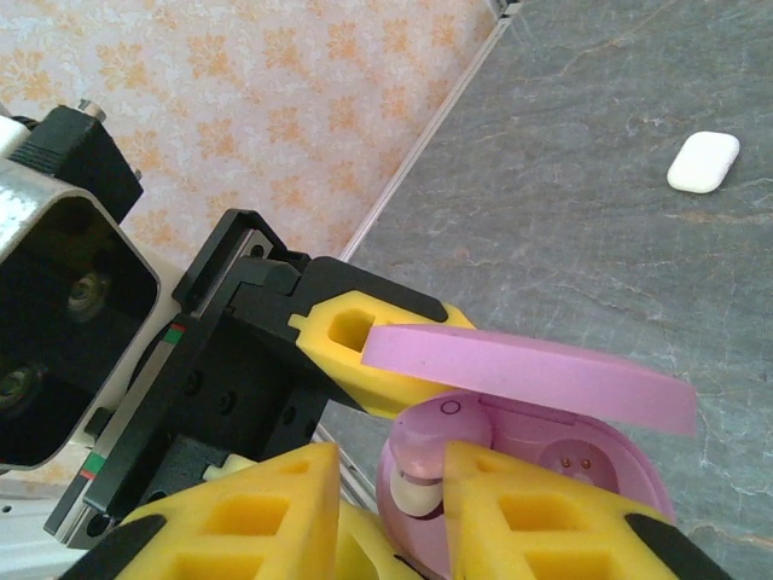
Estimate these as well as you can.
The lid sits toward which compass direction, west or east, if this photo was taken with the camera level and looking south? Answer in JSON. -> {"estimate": "west"}
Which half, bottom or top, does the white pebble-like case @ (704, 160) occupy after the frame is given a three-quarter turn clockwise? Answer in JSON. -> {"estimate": "top"}
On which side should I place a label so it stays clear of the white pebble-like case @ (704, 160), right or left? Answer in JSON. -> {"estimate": "left"}
